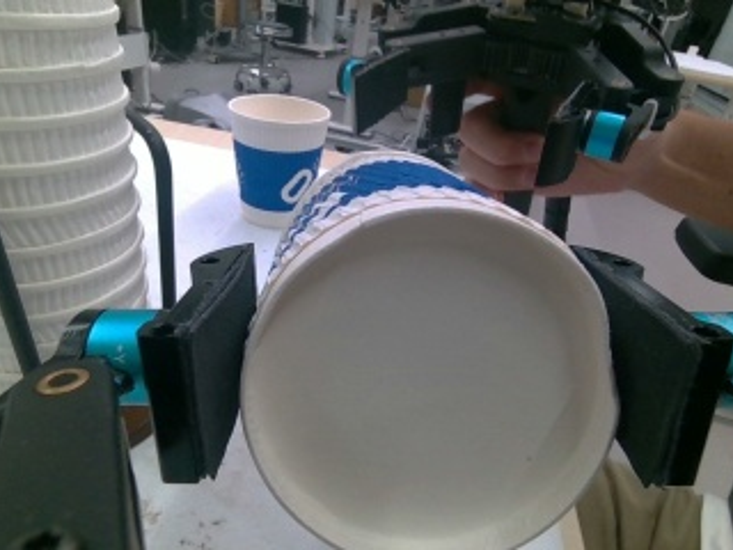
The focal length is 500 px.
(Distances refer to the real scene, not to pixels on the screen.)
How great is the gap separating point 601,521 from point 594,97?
274 mm

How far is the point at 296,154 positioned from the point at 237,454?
22.9 cm

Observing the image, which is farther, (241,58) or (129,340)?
(241,58)

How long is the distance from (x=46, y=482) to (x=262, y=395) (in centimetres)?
3.4

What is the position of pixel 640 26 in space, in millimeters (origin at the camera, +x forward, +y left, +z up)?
(204, -113, 103)

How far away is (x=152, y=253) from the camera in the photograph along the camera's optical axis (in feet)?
1.169

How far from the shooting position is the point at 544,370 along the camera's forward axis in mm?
80

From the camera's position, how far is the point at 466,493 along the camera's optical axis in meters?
0.083

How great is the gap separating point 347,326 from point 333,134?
2745 mm

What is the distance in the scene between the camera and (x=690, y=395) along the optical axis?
6.9cm

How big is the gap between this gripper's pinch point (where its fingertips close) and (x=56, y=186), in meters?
0.127

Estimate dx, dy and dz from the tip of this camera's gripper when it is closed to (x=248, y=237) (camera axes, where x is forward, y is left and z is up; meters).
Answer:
(0.282, 0.104, 0.036)

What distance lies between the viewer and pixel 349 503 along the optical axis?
0.274 ft

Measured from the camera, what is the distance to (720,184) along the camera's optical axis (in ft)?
0.958

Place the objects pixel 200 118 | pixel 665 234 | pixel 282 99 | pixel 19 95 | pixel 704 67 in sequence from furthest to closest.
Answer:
pixel 704 67 > pixel 665 234 > pixel 200 118 > pixel 282 99 > pixel 19 95

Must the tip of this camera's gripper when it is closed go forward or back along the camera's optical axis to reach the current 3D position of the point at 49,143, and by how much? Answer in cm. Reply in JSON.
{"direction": "forward", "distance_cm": 4.1}

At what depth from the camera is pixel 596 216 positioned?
7.650 ft

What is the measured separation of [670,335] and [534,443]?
0.028 metres

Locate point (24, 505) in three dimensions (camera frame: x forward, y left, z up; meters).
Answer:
(0.046, 0.032, -0.022)

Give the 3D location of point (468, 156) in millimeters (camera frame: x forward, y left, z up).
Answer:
(265, -54, 63)

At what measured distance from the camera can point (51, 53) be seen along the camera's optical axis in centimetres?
14.5

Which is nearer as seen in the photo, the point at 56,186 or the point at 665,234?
the point at 56,186

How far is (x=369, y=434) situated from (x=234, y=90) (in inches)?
134.96

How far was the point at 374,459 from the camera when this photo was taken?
3.22 inches

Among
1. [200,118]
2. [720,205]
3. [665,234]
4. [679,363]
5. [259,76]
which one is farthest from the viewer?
[259,76]

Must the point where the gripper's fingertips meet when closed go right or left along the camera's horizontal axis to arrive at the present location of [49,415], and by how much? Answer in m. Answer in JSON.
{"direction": "left", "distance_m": 0.047}

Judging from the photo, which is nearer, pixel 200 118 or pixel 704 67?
pixel 200 118
